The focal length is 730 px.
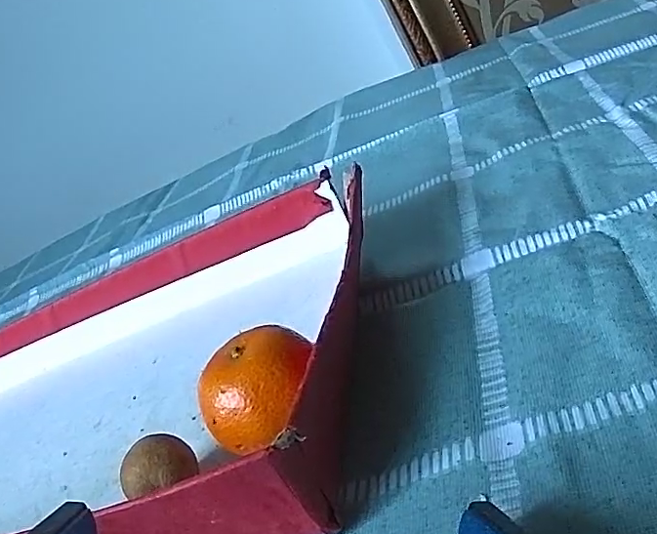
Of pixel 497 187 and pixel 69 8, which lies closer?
pixel 497 187

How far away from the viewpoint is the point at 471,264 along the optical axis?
0.947ft

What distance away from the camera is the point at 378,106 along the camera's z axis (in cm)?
57.8

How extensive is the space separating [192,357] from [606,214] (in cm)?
18.9

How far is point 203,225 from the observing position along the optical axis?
1.698 feet

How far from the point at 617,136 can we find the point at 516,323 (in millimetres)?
145

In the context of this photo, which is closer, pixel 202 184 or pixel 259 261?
pixel 259 261

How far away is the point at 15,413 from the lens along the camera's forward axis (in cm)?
36.6

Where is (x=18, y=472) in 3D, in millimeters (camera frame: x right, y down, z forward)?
(-144, 94, 308)

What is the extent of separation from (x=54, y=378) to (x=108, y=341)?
38 mm

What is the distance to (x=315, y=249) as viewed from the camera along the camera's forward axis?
0.35m

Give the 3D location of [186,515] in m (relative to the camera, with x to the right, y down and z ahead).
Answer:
(-0.039, 0.068, 0.189)

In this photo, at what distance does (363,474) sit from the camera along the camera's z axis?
0.686 feet

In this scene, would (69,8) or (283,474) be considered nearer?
(283,474)

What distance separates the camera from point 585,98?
0.39 metres

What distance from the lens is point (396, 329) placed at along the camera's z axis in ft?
0.89

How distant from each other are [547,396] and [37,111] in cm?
83.4

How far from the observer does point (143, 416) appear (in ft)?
0.99

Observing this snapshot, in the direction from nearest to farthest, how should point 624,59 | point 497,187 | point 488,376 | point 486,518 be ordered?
1. point 486,518
2. point 488,376
3. point 497,187
4. point 624,59

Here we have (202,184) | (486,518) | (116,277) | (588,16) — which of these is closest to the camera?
(486,518)

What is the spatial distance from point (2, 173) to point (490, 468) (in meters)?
0.87

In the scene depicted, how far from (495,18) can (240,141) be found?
35.4 centimetres

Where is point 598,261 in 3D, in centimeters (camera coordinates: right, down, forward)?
(9.6, -0.4, 24.8)
